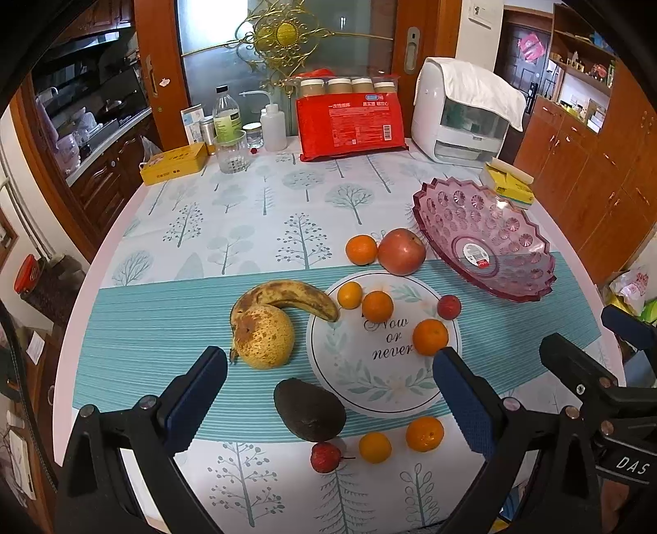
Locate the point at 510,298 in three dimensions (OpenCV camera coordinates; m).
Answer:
(0.231, 0.024, 0.256)

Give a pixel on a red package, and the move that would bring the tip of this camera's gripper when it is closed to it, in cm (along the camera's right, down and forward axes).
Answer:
(351, 123), offset (5.8, -39.6, 37.9)

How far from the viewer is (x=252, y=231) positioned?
412 mm

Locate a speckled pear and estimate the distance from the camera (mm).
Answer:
(265, 337), 242 mm

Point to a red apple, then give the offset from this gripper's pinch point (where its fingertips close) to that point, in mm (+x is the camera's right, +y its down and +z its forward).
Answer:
[401,252], offset (100, -70, 194)

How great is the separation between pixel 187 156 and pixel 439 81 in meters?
0.643

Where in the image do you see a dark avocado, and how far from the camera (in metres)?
[310,409], 0.203 metres

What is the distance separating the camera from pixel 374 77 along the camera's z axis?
1.596 ft

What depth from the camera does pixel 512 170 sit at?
46.1cm

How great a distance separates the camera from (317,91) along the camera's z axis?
0.453 m

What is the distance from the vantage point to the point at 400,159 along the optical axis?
58.4 cm

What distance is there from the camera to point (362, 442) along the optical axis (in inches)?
8.30

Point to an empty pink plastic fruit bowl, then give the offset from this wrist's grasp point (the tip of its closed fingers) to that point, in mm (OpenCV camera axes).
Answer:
[485, 238], offset (302, -110, 279)

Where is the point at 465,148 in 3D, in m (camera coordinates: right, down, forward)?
(0.375, -0.352, 0.545)

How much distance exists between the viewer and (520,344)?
0.288 m

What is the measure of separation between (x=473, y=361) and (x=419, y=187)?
385mm

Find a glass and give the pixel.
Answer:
[234, 152]

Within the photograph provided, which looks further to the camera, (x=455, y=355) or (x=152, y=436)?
(x=455, y=355)

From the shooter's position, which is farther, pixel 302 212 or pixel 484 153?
pixel 484 153

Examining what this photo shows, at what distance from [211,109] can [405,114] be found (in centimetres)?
58.6

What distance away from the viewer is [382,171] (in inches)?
21.14

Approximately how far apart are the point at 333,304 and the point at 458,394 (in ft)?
0.751

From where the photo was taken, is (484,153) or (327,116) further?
(484,153)
